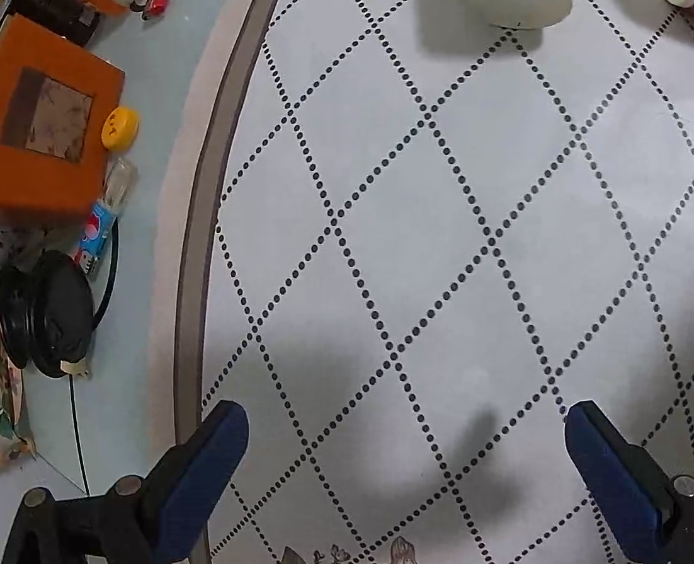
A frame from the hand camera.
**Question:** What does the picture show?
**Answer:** Two gripper fingers are over a white surface with a dotted diamond pattern, with an orange box and other small items off to the left.

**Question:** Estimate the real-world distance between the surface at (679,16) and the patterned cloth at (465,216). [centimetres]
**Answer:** 18.1 cm

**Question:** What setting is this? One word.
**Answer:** Tabletop

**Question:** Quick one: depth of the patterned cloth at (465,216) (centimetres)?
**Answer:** 15.0 cm

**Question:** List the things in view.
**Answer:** Orange box, yellow cap, black spool-like object, blue-labelled item, black cable, pale rounded object, gripper fingers

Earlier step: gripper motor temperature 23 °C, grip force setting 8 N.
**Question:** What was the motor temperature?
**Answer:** 23 °C

